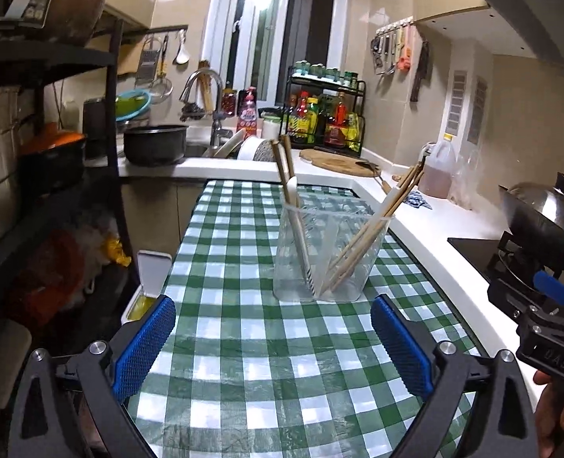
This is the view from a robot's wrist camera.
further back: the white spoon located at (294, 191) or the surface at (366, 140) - the surface at (366, 140)
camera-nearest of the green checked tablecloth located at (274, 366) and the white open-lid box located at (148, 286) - the green checked tablecloth
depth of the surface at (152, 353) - 8.2 cm
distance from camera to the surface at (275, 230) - 53.5 cm
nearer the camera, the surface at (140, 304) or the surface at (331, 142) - the surface at (140, 304)
